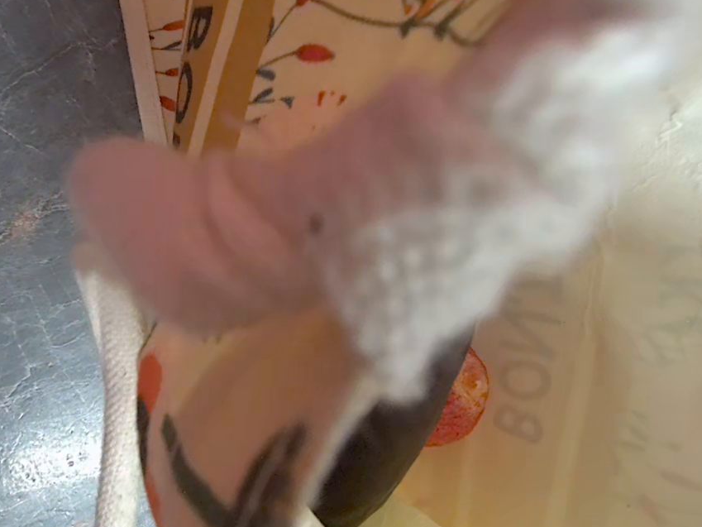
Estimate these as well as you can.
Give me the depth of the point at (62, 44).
24.3 cm.
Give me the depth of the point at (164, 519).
8.5 cm.
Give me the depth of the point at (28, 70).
23.7 cm.
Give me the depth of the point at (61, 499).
28.3 cm.
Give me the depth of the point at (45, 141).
24.6 cm.
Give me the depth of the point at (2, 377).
25.5 cm.
